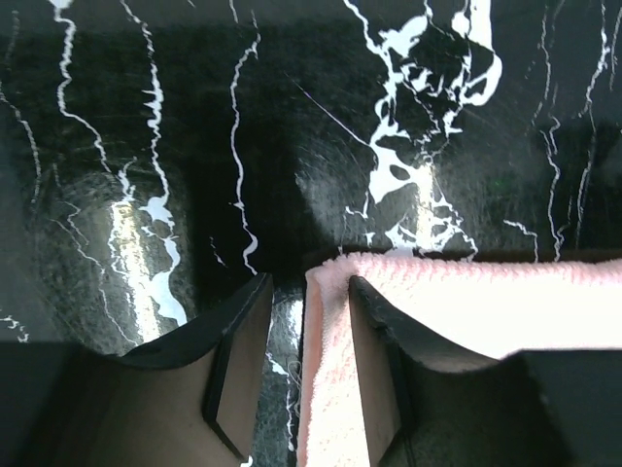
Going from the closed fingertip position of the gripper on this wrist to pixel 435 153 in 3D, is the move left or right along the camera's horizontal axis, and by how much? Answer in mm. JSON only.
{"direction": "right", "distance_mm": 52}

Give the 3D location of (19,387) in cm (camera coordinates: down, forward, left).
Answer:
(1.3, 3.1, 2.4)

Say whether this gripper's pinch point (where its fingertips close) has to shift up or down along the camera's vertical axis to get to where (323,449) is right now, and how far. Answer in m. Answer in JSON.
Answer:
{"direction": "down", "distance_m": 0.078}

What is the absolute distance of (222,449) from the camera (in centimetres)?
8.1

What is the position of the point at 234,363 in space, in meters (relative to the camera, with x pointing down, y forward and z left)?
(0.029, 0.087, 0.018)

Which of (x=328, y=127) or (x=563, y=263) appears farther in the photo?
(x=563, y=263)

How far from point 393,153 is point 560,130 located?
8.0 centimetres

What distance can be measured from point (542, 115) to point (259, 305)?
0.14 metres

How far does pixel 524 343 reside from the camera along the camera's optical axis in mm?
181

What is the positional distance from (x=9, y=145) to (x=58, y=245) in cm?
3.5

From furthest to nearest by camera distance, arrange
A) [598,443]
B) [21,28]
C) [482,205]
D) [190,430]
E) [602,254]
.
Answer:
[602,254]
[482,205]
[21,28]
[190,430]
[598,443]

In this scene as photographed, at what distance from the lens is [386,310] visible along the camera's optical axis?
0.340ft

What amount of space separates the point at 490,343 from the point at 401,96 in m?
0.12

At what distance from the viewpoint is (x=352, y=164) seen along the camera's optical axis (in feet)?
0.48

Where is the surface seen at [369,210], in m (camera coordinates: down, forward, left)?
(-0.011, 0.155, -0.023)

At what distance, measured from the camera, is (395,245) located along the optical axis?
0.16 metres

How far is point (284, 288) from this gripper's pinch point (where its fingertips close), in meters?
0.01

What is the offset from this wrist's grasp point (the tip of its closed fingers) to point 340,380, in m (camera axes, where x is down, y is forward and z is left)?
(0.042, 0.013, -0.014)

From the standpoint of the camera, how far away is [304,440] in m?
0.17

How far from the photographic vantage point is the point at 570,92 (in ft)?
0.53

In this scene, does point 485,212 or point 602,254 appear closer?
point 485,212

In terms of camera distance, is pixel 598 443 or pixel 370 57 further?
pixel 370 57

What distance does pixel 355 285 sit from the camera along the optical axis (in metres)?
0.13

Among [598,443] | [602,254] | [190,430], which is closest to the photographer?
[598,443]

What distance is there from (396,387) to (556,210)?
6.19 inches

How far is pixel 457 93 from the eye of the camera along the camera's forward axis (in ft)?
0.49
